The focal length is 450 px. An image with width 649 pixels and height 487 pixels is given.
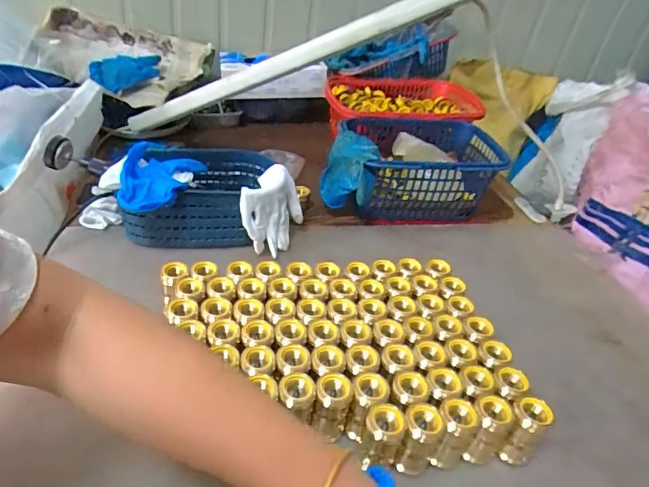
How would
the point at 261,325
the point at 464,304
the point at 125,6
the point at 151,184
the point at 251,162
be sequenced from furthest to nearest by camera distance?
the point at 125,6
the point at 251,162
the point at 151,184
the point at 464,304
the point at 261,325

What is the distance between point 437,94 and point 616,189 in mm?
387

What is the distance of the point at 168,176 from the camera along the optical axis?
56.5 cm

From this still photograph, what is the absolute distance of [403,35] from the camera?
80.7 cm

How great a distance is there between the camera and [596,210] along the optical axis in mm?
721

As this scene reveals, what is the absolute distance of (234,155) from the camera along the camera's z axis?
0.68 m

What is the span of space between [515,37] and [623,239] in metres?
0.63

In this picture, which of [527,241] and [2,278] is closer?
[2,278]

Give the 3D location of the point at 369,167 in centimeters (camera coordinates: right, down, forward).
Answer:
(6.3, -10.9, 65.0)

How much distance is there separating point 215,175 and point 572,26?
3.083 ft

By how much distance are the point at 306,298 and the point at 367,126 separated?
1.386ft

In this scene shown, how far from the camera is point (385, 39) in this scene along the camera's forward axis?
0.84 metres

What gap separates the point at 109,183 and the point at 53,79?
0.30 m

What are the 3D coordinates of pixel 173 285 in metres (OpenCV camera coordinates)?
(-0.161, 0.045, 0.462)

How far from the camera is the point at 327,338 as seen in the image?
43.2cm

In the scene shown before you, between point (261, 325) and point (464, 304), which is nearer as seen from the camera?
point (261, 325)

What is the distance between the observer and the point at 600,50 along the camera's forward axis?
3.843 ft

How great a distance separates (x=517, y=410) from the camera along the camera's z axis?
40.1cm

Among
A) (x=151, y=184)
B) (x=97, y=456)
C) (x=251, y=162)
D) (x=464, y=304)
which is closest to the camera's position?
(x=97, y=456)

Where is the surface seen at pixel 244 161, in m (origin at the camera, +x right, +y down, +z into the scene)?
(-0.125, -0.127, 0.682)

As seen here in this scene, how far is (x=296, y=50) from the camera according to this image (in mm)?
616

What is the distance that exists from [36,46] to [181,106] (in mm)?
338

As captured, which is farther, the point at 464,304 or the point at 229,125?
the point at 229,125
